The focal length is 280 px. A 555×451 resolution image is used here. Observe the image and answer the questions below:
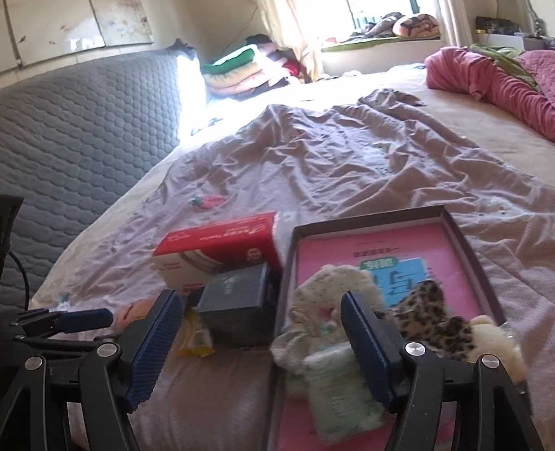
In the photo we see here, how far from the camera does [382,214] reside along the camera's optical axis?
366mm

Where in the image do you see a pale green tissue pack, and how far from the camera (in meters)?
(341, 389), 0.178 meters

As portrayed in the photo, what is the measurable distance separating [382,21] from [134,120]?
2.931 meters

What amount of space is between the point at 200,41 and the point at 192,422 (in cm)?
299.3

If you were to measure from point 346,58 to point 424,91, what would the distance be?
1904 mm

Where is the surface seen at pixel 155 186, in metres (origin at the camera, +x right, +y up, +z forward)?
(-0.386, 0.124, 0.815)

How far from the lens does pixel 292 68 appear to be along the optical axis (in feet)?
7.044

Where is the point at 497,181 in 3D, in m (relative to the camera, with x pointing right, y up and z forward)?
(0.390, 0.074, 0.373)

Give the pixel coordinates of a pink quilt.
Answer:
(538,92)

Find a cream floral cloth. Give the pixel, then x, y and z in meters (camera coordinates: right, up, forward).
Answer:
(327, 295), at (0.044, -0.061, 0.236)

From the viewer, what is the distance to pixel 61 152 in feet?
2.153

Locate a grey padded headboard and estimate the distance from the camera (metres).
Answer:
(35, 151), 0.563 metres

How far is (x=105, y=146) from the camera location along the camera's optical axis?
0.842 m

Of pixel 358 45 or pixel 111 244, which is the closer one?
pixel 111 244

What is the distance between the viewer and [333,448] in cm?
17.1

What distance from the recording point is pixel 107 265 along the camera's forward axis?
1.599ft

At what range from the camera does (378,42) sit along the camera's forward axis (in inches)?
90.93

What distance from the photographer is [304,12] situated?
2.079 m

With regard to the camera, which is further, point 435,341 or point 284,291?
point 284,291

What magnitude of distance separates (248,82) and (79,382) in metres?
2.018

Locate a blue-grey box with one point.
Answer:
(238, 303)

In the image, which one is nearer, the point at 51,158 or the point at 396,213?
the point at 396,213

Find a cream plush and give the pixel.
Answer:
(494, 339)
